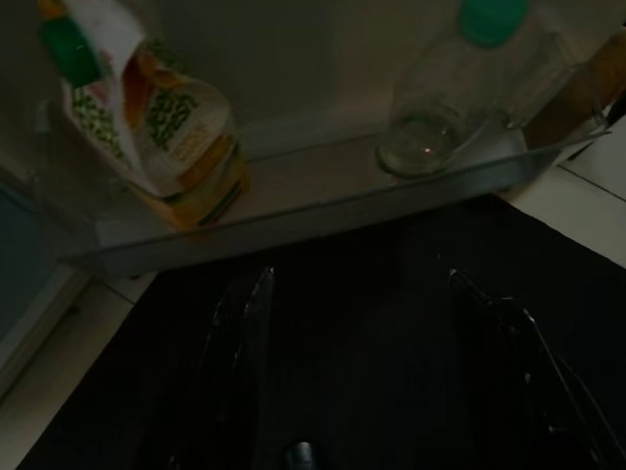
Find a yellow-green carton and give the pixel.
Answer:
(156, 127)

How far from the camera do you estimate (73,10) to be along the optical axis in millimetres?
194

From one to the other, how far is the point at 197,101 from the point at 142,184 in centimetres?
6.1

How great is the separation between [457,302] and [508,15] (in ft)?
0.540

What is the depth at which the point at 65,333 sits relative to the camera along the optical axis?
0.673m

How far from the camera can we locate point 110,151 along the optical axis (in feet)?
0.834

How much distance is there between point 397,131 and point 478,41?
11.0cm

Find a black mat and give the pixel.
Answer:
[387, 386]

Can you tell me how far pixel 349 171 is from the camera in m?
0.390

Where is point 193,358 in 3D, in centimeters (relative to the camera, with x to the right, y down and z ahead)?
(-1.9, 2.0, 7.5)

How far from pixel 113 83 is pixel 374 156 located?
0.237 metres

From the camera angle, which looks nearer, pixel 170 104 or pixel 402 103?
pixel 170 104

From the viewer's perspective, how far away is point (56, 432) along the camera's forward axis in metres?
0.639

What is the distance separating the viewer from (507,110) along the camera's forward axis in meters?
0.431

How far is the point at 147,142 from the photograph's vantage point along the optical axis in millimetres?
235

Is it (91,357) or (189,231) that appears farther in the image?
(91,357)

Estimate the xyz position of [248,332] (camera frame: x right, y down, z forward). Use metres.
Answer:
(-0.011, 0.017, 0.081)

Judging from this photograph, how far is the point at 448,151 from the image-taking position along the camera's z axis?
33.4cm

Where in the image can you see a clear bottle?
[456,82]

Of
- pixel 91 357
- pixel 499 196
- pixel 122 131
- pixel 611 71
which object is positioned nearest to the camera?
pixel 122 131
